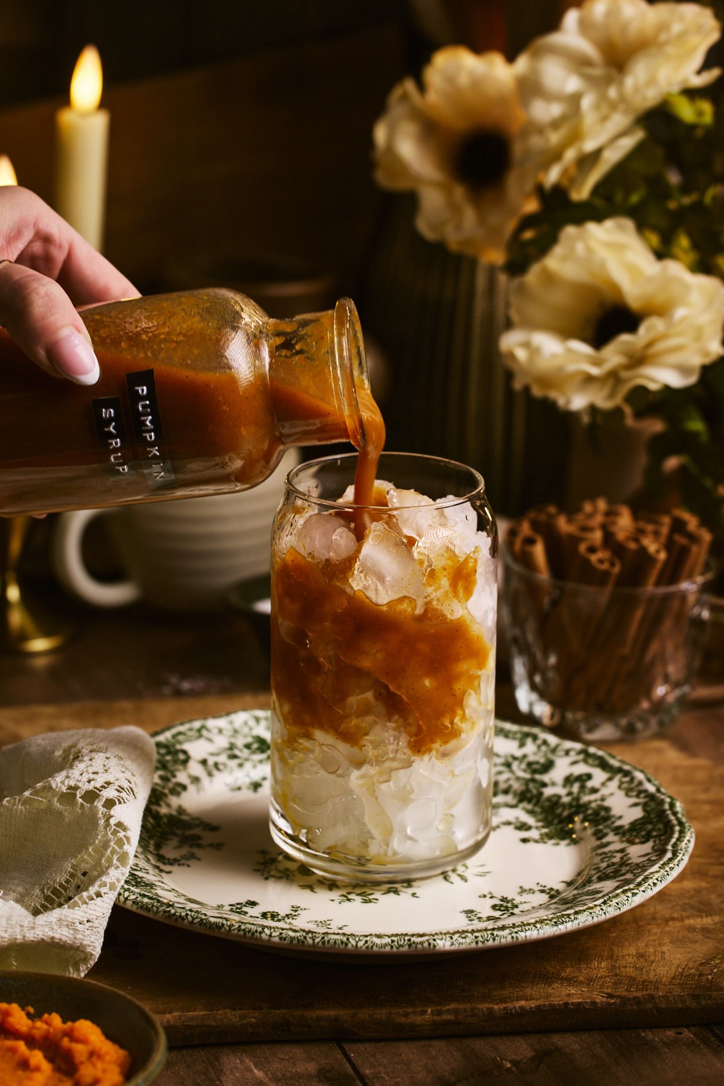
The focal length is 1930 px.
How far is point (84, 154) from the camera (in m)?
0.88
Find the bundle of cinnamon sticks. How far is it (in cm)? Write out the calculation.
Location: (594, 608)
Endpoints: (604, 711), (607, 502)
Apparent span = sqrt((607 - 604)**2 + (711 - 502)**2) = 209 px
Real span ~ 8.7 cm
Depth = focal length * real span / apparent span = 1930 * 8.7 / 209 = 80.3 cm
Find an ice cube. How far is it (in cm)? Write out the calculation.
Location: (387, 568)
Endpoints: (368, 531), (418, 609)
Apparent span = sqrt((418 - 368)**2 + (609 - 531)**2) = 93 px
Real span ~ 3.0 cm
Depth = focal length * real span / apparent span = 1930 * 3.0 / 93 = 62.3 cm
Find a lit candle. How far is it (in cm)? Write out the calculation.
Location: (84, 150)
Endpoints: (84, 237), (86, 46)
Apparent span = sqrt((86 - 84)**2 + (237 - 46)**2) = 191 px
Real span ~ 8.8 cm
Depth = focal length * real span / apparent span = 1930 * 8.8 / 191 = 88.9 cm
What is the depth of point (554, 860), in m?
0.68
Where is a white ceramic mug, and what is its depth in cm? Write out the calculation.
Location: (175, 548)
Endpoints: (55, 575), (270, 523)
Apparent span = sqrt((270 - 55)**2 + (575 - 523)**2) = 221 px
Real span ~ 10.7 cm
Depth = focal length * real span / apparent span = 1930 * 10.7 / 221 = 93.4 cm
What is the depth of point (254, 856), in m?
0.68
